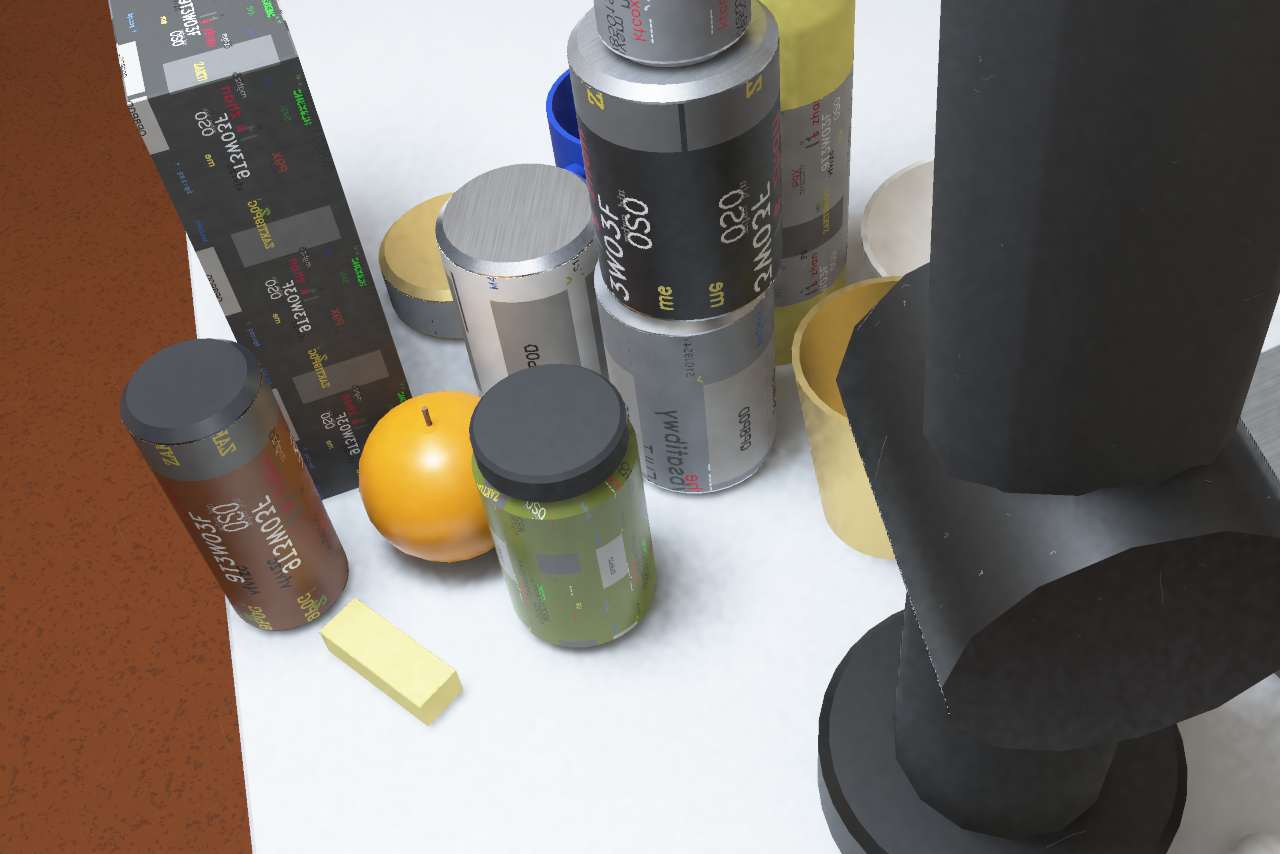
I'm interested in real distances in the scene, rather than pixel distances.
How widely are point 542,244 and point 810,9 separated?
0.473ft

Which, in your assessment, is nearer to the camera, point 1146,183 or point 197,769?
point 1146,183

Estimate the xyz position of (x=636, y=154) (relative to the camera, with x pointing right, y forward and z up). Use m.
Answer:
(-0.001, 0.454, 0.094)

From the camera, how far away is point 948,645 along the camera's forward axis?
0.321m

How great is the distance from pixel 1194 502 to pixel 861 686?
0.700 ft

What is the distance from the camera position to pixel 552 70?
831mm

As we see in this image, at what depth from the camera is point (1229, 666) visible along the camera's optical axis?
34.0 cm

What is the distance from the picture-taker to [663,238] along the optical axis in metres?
0.480

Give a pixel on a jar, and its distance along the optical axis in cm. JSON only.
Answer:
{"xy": [565, 503], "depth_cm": 47.9}

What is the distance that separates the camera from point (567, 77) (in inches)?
26.12

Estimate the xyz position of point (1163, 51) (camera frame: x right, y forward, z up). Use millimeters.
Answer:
(85, 213, 61)

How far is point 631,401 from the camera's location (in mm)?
564

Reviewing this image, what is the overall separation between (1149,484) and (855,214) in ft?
1.424

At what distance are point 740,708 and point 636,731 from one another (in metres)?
0.043

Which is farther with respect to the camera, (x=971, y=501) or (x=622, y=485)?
(x=622, y=485)

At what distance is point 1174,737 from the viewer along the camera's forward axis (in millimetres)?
466

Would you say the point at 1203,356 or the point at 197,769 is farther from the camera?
the point at 197,769

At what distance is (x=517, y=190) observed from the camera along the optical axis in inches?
22.85
